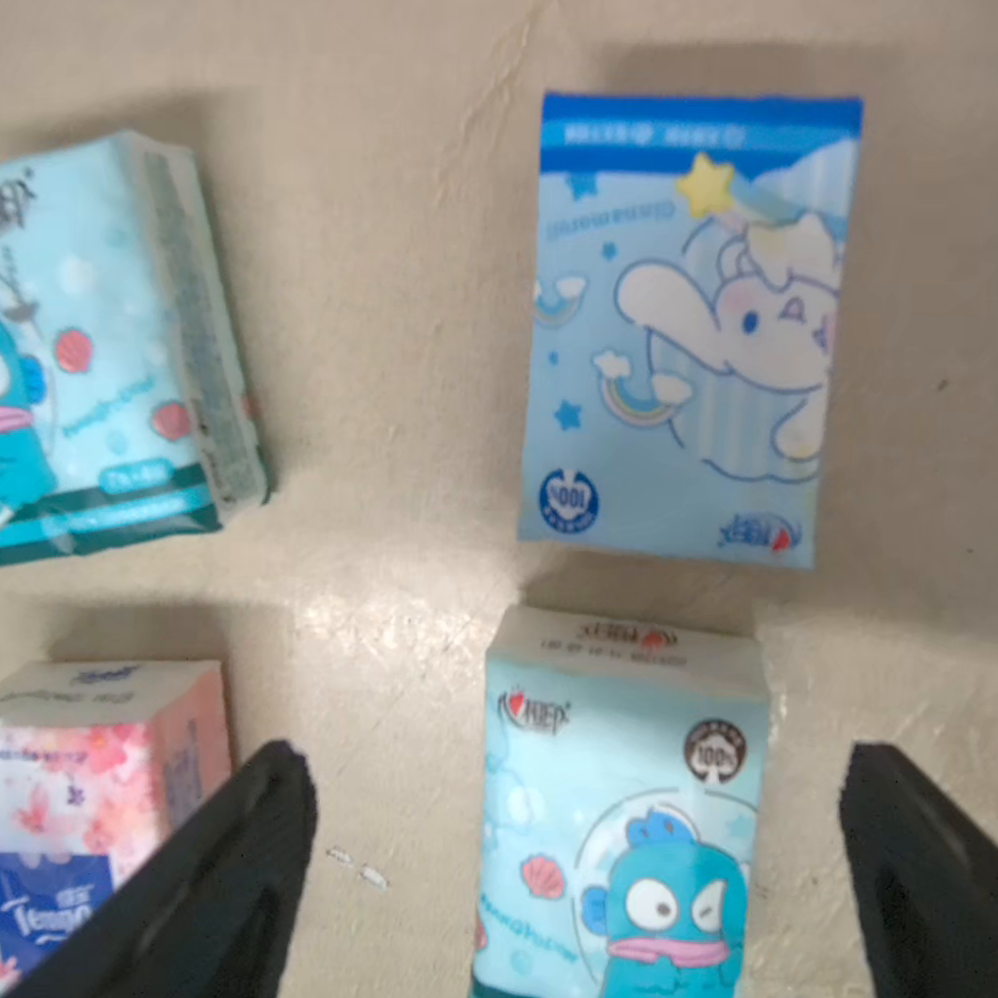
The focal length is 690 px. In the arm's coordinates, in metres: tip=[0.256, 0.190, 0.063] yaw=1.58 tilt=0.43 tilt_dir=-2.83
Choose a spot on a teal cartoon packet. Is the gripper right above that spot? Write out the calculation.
Teal cartoon packet: at (621, 810)
Spot straight below the gripper: (603, 689)
Error right in the picture ≈ 0.003 m
Error up in the picture ≈ -0.021 m
Picture right, in the arm's axes = (cos(yaw), sin(yaw)) = (cos(1.58), sin(1.58)) = (-0.009, 1.000)
Picture up, in the arm's axes = (-sin(yaw), cos(yaw)) = (-1.000, -0.009)
Move = error right × picture right + error up × picture up = 0.003 × (-0.009, 1.000) + (-0.021) × (-1.000, -0.009) = (0.021, 0.003) m
New position = tip + move = (0.256, 0.190) + (0.021, 0.003) = (0.277, 0.193) m
Length of the move = √(0.021² + 0.003²) = 0.021 m
Lined up (within 0.02 m)? 0.021 ≥ 0.02, so no
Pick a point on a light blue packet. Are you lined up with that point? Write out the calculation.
Light blue packet: at (685, 322)
Spot straight below the gripper: (603, 689)
Error right in the picture ≈ 0.014 m
Error up in the picture ≈ 0.061 m
Picture right, in the arm's axes = (cos(yaw), sin(yaw)) = (cos(1.58), sin(1.58)) = (-0.009, 1.000)
Picture up, in the arm's axes = (-sin(yaw), cos(yaw)) = (-1.000, -0.009)
Move = error right × picture right + error up × picture up = 0.014 × (-0.009, 1.000) + 0.061 × (-1.000, -0.009) = (-0.061, 0.013) m
New position = tip + move = (0.256, 0.190) + (-0.061, 0.013) = (0.195, 0.203) m
Length of the move = √((-0.061)² + 0.013²) = 0.062 m
Lined up (within 0.02 m)? 0.062 ≥ 0.02, so no
